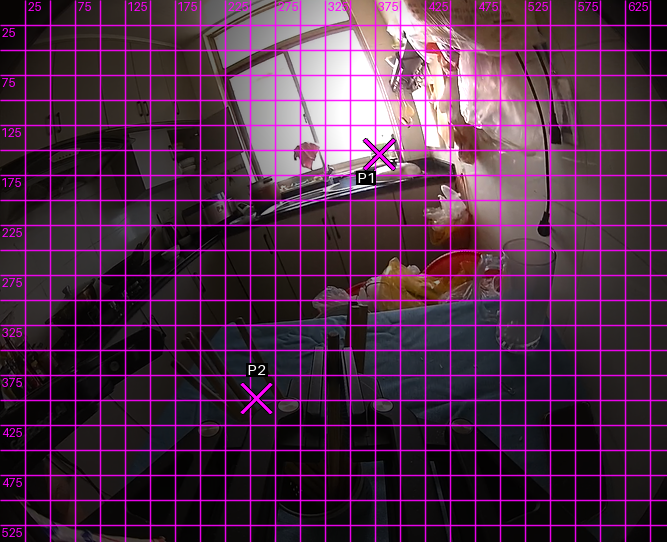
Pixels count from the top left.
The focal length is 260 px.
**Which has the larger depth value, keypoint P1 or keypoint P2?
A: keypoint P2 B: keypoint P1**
B: keypoint P1

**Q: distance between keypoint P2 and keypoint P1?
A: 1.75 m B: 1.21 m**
A: 1.75 m

